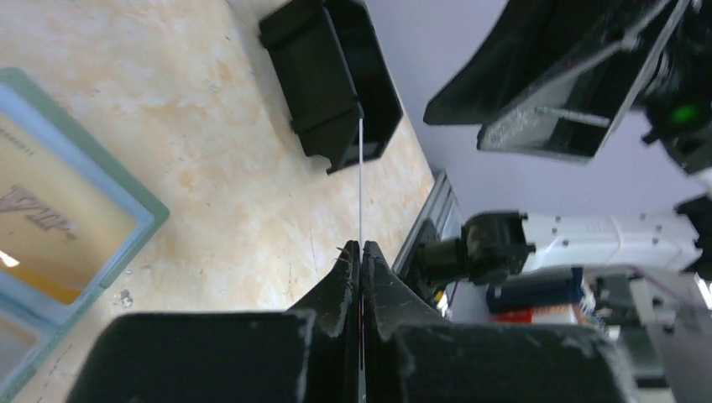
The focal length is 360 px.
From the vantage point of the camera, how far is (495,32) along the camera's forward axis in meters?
0.214

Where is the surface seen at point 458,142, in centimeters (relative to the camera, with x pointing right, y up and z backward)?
(20.7, 12.6, -77.4)

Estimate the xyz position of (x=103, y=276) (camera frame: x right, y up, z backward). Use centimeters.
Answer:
(-13.0, -3.8, -18.1)

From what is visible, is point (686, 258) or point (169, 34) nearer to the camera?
point (169, 34)

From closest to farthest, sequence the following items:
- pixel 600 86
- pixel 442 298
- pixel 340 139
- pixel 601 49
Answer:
1. pixel 601 49
2. pixel 600 86
3. pixel 340 139
4. pixel 442 298

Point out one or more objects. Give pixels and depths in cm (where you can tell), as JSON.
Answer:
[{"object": "black square box", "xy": [332, 84], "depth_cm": 33.9}, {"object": "card", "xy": [361, 176]}]

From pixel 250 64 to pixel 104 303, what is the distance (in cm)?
24.0

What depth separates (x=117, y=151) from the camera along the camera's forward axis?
0.213 m

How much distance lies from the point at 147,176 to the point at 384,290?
19.7 centimetres

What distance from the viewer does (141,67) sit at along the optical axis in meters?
0.241

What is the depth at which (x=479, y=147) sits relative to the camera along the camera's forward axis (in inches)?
6.90

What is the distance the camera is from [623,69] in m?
0.187

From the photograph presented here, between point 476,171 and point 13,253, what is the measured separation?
0.758m

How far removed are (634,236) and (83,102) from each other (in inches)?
21.79

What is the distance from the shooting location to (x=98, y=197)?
0.617ft

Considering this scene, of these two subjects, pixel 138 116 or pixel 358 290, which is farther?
pixel 138 116

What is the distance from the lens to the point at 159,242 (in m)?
0.221

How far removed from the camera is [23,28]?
0.189 meters
